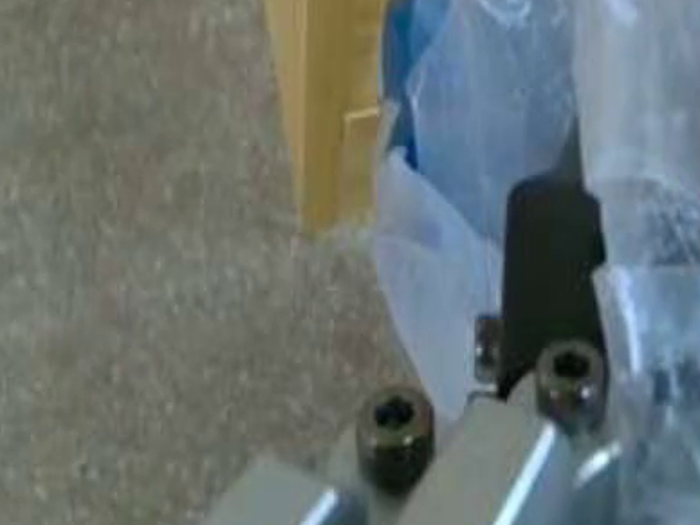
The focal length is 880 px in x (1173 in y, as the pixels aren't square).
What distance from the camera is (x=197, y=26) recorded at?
492 mm

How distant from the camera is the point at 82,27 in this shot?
48.6 centimetres

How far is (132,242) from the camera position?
46.5 centimetres

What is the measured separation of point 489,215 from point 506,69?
0.065 ft

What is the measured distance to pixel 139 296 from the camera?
0.460 meters

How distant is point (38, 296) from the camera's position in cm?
45.7

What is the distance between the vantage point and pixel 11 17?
0.481 m

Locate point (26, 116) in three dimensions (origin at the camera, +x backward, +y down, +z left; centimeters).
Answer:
(-47.4, -5.5, 15.4)

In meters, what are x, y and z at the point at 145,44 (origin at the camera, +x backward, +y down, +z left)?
(-0.488, -0.087, 0.103)

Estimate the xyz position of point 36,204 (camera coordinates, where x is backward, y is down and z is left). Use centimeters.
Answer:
(-46.5, -2.2, 14.6)

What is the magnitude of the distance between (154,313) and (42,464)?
68mm

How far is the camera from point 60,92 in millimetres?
478

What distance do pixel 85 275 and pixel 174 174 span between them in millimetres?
55

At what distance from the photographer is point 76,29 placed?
0.485m

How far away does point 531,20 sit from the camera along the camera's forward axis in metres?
0.142
